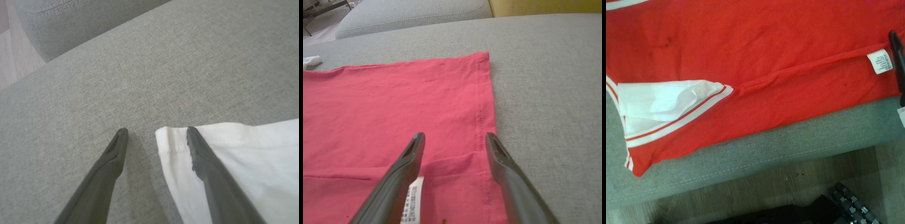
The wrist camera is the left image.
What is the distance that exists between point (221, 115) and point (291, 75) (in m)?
0.056

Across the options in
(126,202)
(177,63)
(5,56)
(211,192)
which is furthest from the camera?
(5,56)

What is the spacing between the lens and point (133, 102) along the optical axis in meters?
0.117

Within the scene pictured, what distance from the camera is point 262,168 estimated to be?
0.079m

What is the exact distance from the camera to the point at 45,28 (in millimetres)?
257

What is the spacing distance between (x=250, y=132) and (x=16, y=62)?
2.991 ft

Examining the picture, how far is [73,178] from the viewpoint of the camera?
10.5 centimetres

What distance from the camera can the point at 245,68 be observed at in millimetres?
106

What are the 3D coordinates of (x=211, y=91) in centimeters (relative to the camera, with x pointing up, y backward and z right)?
(1.5, -10.6, 4.3)

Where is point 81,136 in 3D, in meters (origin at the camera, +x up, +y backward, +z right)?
(-0.018, -0.116, -0.051)

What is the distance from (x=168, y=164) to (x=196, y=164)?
0.062 feet

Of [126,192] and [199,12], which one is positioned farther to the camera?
[199,12]

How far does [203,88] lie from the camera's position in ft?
0.354

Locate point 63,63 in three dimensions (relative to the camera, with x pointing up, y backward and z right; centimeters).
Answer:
(4.8, -15.6, -8.6)

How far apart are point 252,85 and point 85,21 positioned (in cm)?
26.5

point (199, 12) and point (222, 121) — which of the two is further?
point (199, 12)

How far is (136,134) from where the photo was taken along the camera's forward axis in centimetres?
10.7

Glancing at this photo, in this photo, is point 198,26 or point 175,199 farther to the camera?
point 198,26

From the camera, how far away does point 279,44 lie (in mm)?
107

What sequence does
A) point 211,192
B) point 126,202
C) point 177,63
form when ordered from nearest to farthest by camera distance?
1. point 211,192
2. point 126,202
3. point 177,63

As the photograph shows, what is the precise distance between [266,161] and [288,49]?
85 millimetres

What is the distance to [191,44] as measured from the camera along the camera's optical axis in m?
0.125

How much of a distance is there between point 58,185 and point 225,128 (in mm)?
120
